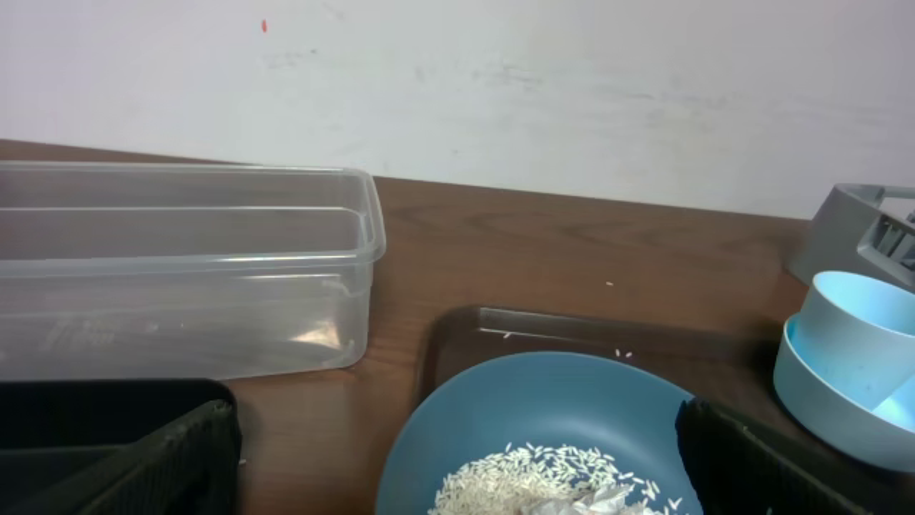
(1) Distance of the blue bowl at (551, 399) from the lens?
Solution: 302 millimeters
(2) how much do we shift the wrist sideways to center the fingers on the cup at (862, 328)
Solution: 247 millimeters right
(3) What's the approach distance from the fingertips to the cup at (862, 328)?
Solution: 164 millimeters
(4) Left or right: where is the blue bowl at (551, 399) relative to the jaws?
Solution: right
